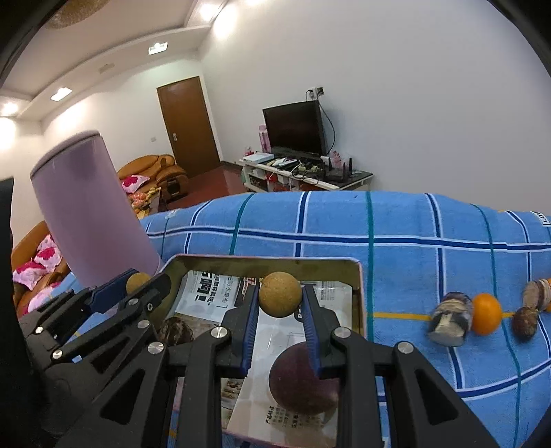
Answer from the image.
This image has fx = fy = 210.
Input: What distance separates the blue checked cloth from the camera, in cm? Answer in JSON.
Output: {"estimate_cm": 18.4}
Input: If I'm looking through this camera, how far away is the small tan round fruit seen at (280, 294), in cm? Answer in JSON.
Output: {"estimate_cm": 10.7}
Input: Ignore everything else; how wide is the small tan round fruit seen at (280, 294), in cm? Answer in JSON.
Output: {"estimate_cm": 2.3}
